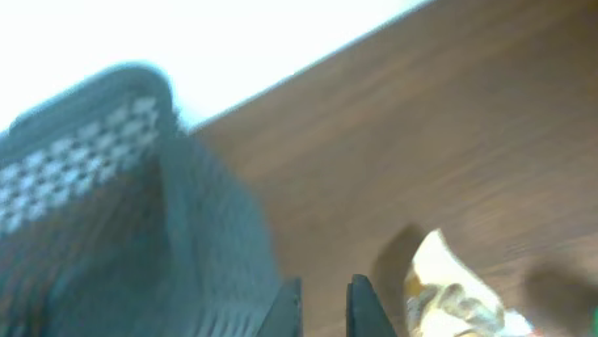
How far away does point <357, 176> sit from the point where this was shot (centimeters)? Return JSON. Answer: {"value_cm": 59.3}
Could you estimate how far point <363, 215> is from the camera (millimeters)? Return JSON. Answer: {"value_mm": 567}
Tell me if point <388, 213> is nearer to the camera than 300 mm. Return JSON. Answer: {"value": false}
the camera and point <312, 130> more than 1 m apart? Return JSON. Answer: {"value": false}
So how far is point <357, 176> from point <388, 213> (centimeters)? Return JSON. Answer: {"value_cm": 7.1}
